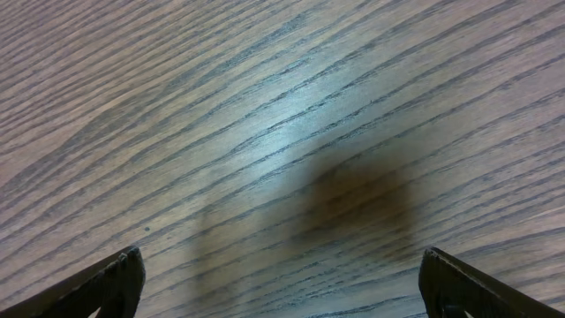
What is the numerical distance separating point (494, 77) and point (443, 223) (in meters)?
0.064

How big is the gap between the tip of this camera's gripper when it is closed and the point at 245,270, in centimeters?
4.4

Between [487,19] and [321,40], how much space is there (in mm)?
68

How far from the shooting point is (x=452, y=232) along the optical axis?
0.390 feet

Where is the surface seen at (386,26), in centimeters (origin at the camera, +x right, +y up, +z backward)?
(4.6, 5.6, -12.2)

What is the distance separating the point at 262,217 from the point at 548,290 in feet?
0.391

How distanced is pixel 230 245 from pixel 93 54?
11.7 centimetres

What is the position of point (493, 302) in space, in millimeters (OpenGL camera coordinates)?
(48, -32, -63)

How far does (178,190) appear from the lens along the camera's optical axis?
137 millimetres

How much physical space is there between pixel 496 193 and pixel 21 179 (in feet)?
0.747

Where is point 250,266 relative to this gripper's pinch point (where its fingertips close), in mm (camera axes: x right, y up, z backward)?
(-13, -15, -37)

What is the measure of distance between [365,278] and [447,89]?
0.087m

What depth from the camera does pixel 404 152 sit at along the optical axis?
121 mm

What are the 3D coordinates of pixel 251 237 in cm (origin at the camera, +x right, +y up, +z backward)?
(-1.3, -3.6, -13.2)

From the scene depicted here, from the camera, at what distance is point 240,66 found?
0.132 meters

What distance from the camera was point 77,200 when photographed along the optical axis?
145 millimetres

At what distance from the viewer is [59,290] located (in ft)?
0.210

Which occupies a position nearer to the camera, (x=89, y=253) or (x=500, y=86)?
(x=500, y=86)

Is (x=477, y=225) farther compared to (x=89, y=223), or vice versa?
(x=89, y=223)

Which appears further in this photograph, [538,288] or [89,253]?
[89,253]

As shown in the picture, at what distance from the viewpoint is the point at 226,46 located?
0.435 feet

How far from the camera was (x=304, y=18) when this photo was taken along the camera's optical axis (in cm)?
12.7

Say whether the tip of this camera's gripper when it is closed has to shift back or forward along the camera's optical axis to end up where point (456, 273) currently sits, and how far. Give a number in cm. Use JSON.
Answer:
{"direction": "back", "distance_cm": 2.0}

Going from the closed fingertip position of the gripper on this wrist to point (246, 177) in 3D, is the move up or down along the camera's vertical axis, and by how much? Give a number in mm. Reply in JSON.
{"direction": "up", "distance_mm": 26}

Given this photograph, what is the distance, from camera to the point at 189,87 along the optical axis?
13.5 cm
